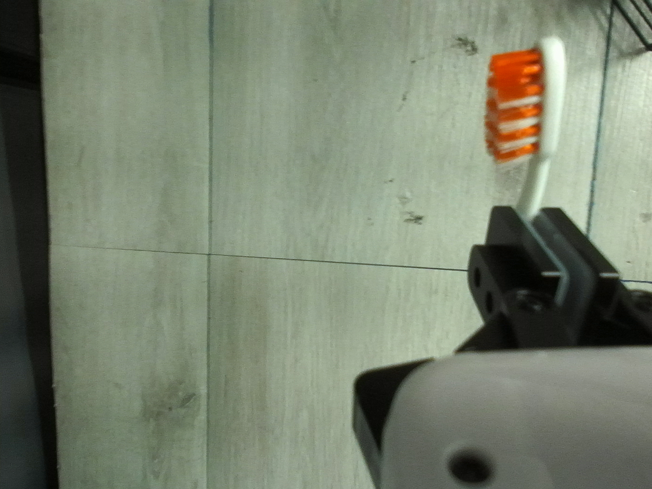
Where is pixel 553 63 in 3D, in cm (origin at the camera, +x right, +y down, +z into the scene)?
(5.5, -4.3, 11.7)

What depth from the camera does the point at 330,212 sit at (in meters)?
0.41

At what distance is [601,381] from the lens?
0.248 ft

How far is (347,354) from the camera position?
1.382 feet

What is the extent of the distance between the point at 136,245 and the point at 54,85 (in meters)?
0.16

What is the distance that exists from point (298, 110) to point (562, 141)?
207 mm

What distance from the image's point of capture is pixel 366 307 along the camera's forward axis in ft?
1.35

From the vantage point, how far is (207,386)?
44.9 centimetres

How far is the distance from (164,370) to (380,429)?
0.41 m

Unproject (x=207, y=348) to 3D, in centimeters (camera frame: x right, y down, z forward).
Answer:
(-10.8, 9.4, 44.4)

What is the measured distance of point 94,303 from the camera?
1.501ft

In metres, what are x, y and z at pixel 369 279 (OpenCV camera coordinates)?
(0.036, 0.029, 0.409)

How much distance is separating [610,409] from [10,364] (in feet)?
1.82

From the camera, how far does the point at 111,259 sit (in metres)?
0.45

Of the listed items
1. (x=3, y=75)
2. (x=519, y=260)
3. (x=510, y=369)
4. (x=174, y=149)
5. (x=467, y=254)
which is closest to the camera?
(x=510, y=369)

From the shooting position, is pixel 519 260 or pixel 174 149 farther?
pixel 174 149

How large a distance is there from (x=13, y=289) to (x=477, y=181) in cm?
46.3

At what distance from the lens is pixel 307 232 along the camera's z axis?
0.41 metres

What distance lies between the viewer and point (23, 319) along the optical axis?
507 millimetres

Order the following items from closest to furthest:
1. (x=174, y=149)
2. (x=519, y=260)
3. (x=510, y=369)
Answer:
1. (x=510, y=369)
2. (x=519, y=260)
3. (x=174, y=149)

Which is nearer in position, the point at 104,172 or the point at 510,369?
the point at 510,369

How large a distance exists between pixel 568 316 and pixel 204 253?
349mm

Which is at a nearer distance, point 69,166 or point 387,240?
point 387,240
